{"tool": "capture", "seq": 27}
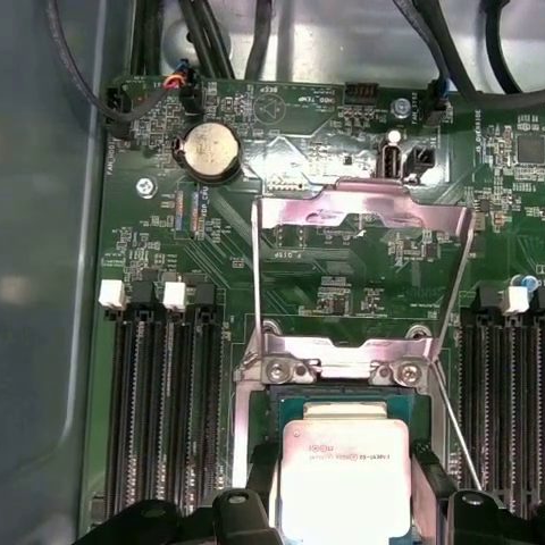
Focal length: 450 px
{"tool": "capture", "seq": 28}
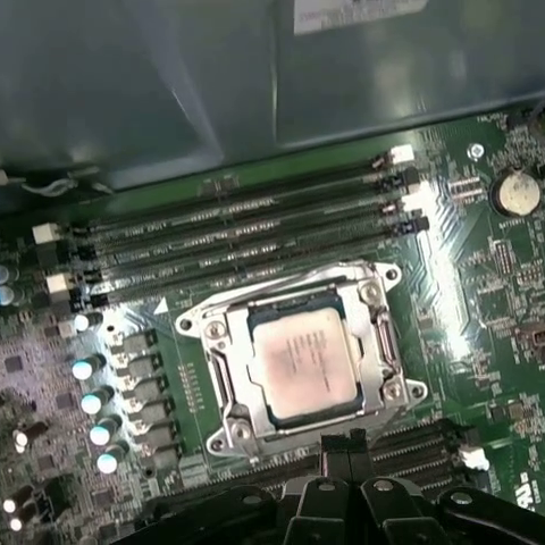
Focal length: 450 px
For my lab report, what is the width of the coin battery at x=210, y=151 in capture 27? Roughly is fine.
22 mm
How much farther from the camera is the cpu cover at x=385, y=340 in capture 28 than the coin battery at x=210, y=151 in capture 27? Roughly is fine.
38 mm
